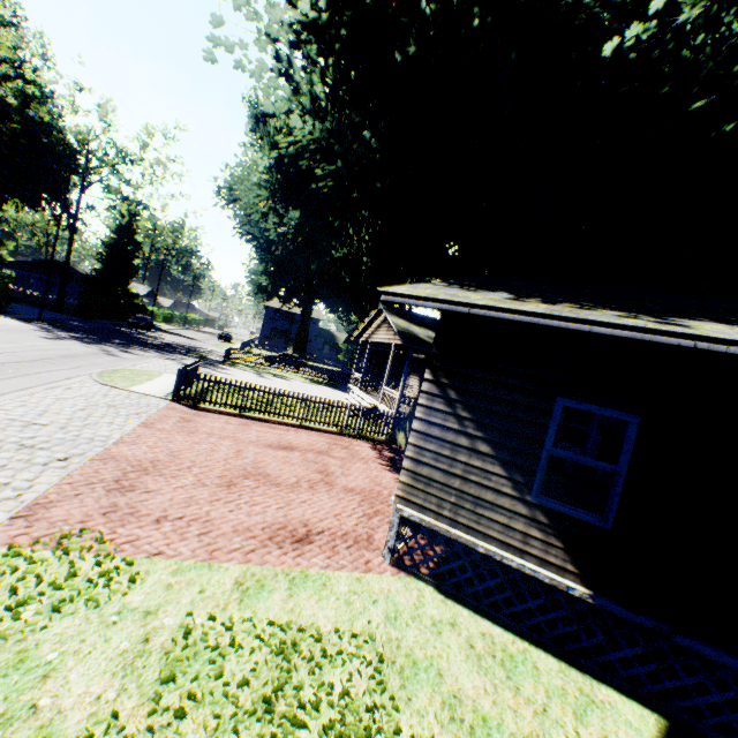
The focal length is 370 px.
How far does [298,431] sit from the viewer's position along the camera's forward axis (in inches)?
558

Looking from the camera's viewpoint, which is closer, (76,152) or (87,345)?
(87,345)

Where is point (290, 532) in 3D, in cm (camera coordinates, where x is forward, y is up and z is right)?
(675, -299, -145)

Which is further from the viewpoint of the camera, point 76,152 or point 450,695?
point 76,152

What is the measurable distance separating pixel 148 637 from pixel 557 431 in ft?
46.3

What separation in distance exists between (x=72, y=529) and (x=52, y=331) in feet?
86.4

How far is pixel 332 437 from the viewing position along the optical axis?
14.6 meters

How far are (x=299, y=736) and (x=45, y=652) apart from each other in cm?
254

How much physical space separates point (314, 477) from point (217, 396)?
6.87m

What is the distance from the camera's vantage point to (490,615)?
5695mm

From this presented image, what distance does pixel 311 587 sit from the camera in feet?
17.7

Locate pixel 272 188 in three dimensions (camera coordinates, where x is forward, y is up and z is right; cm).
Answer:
(1452, 710, -379)

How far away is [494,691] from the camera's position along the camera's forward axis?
4352mm

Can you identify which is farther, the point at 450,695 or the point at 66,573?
the point at 66,573

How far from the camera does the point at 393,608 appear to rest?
17.7 ft

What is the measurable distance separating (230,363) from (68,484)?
2605 cm

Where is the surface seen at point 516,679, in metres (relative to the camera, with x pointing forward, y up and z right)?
(4.61, -3.88, 1.84)

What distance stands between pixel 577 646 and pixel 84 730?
5.71 metres

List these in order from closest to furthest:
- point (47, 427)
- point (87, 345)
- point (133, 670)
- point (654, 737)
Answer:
point (133, 670), point (654, 737), point (47, 427), point (87, 345)

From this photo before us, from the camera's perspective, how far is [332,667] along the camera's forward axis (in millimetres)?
4137

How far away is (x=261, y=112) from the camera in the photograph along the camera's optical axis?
15523 mm

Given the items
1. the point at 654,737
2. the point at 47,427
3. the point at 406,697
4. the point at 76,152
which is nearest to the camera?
the point at 406,697

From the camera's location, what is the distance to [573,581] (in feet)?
16.9
